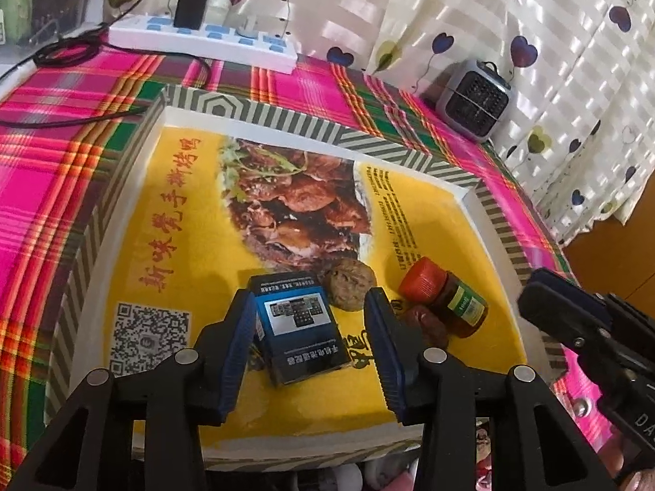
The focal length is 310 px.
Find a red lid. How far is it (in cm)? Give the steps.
Location: (425, 278)
Opposite edges: (410, 301), (436, 264)
Apparent size = √((436 − 410)² + (301 − 264)²) = 45 px
Actual size ≈ 2.7 cm
Distance from the camera = focal length × actual size ÷ apparent size = 310 × 2.7 ÷ 45 = 18.6 cm
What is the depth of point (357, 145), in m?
0.26
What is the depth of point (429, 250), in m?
0.23
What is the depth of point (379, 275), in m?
0.20
